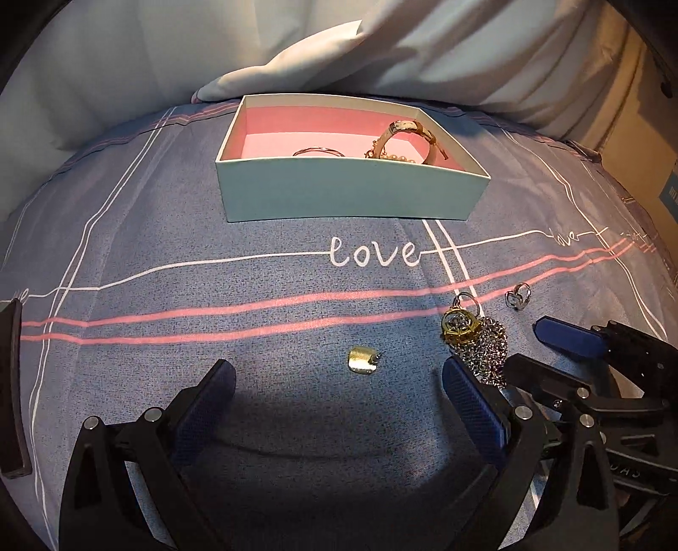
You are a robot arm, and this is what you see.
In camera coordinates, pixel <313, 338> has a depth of 12.6 centimeters.
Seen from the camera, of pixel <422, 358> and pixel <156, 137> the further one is pixel <156, 137>.
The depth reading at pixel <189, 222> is 16.4 centimeters.
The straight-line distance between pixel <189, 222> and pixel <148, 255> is 3.9 centimeters.
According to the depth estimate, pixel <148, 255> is 14.5 centimeters from the camera.
